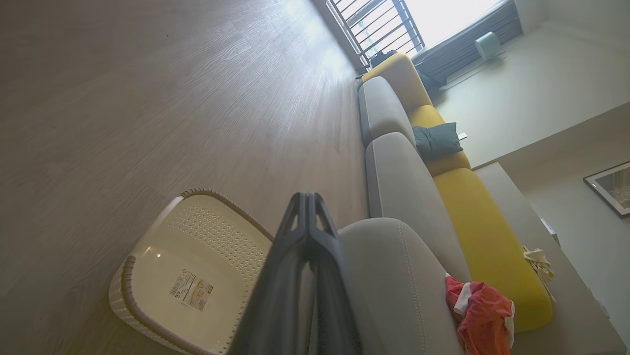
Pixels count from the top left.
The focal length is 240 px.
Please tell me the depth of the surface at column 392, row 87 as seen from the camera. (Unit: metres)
2.72m.
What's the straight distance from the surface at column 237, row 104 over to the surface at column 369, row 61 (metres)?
2.92m.
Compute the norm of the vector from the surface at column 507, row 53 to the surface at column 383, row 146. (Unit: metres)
2.55m.
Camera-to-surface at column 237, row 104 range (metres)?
0.88m.
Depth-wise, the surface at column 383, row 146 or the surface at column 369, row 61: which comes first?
The surface at column 383, row 146.
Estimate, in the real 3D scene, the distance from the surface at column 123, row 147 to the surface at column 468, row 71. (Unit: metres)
3.81m.
